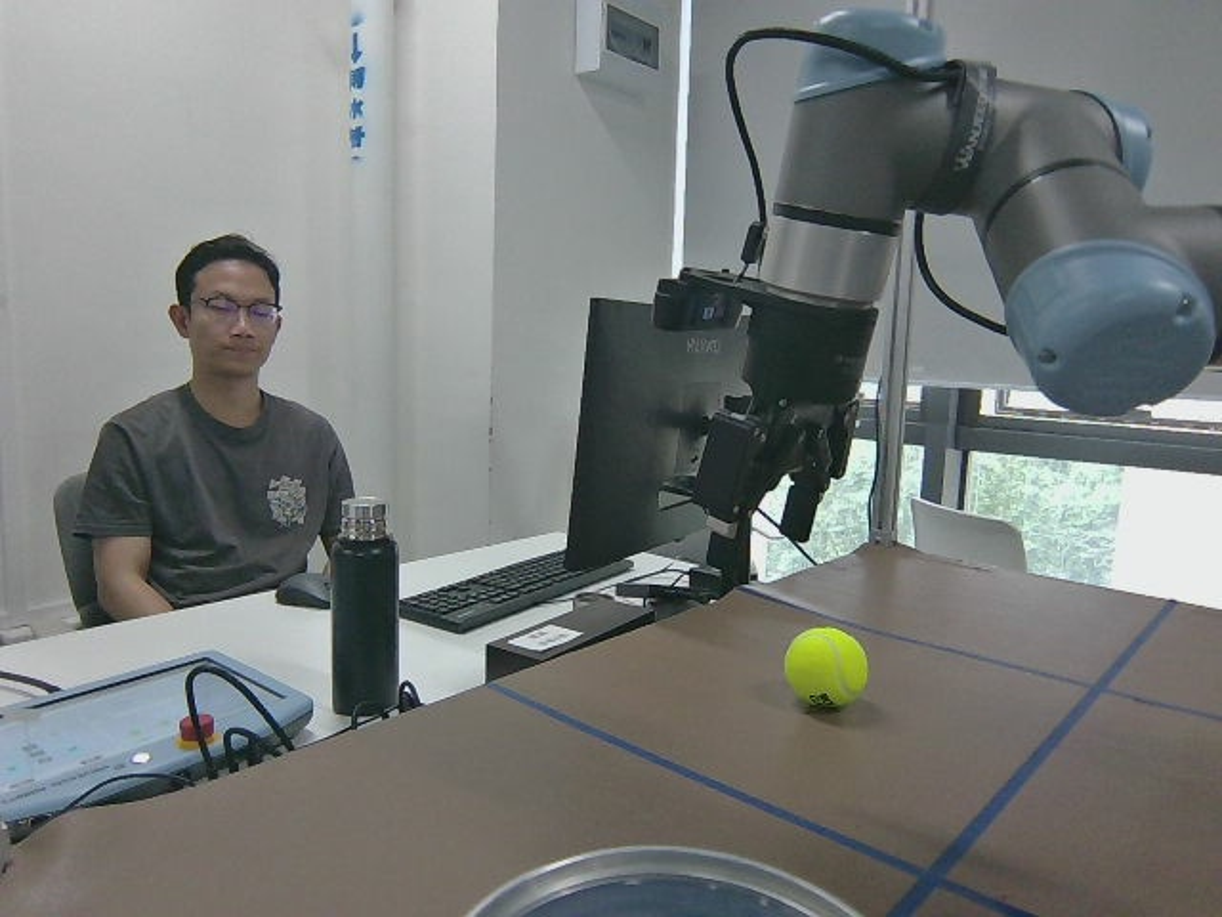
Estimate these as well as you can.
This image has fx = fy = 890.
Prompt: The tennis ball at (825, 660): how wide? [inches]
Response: I'd estimate 2.7 inches.

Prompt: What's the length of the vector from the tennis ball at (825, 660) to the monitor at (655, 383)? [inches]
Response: About 18.7 inches, straight-line.

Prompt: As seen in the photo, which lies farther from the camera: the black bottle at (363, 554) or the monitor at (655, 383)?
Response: It would be the monitor.

